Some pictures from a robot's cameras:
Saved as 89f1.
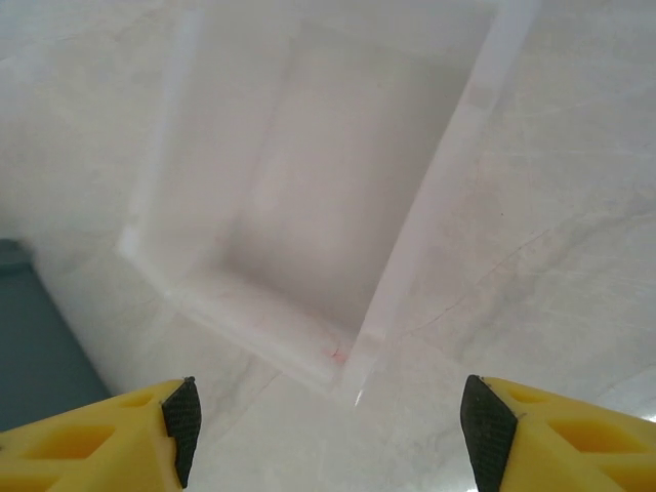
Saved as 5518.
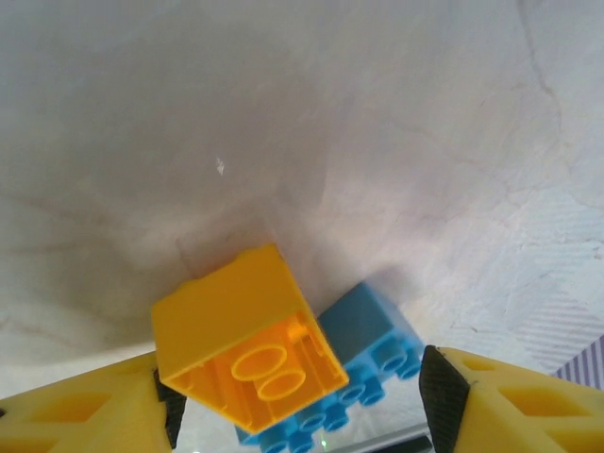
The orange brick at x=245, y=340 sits 0.02 metres from the gripper's fingertips.
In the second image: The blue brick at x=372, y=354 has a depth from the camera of 0.11 metres.
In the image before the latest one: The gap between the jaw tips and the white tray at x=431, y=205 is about 0.14 metres.
